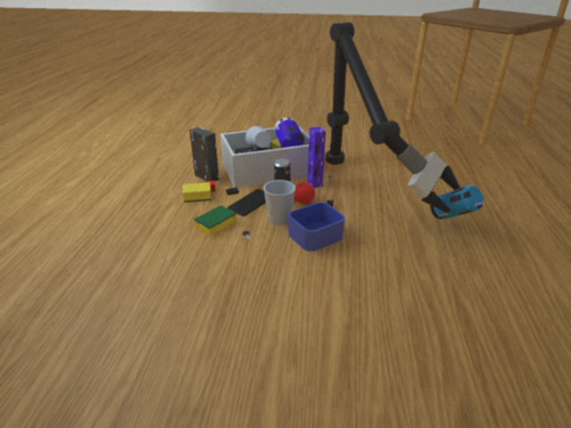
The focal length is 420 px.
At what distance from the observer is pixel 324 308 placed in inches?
38.02

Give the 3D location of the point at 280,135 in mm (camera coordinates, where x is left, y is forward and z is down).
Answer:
(17, 1482, -276)

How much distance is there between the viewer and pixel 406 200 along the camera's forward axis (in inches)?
54.49

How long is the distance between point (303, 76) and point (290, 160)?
56.17 inches

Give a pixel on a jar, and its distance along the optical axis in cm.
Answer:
[289,133], 145.9 cm

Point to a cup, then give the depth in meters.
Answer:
(257, 137), 1.466 meters

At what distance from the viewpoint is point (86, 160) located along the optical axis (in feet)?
5.342

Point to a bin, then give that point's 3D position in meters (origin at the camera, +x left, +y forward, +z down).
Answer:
(315, 221), at (-0.089, 1.265, 0.023)

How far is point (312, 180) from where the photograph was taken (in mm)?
1432

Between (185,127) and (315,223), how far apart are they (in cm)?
95.5

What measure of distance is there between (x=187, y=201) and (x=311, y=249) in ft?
1.518

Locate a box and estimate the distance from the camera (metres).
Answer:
[204,154], 1.428 metres

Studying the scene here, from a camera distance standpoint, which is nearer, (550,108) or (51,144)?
(51,144)

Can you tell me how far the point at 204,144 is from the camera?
1.405 meters

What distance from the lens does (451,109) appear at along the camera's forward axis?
2.168 metres

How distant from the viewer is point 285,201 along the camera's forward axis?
1.201 metres

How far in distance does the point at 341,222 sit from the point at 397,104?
1300 mm

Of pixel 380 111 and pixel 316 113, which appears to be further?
pixel 316 113

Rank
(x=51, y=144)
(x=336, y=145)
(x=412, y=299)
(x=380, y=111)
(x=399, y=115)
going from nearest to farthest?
(x=412, y=299)
(x=380, y=111)
(x=336, y=145)
(x=51, y=144)
(x=399, y=115)

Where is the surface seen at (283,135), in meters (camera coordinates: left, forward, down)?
(0.008, 1.470, -0.274)

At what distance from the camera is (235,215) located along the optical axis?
125.6 cm
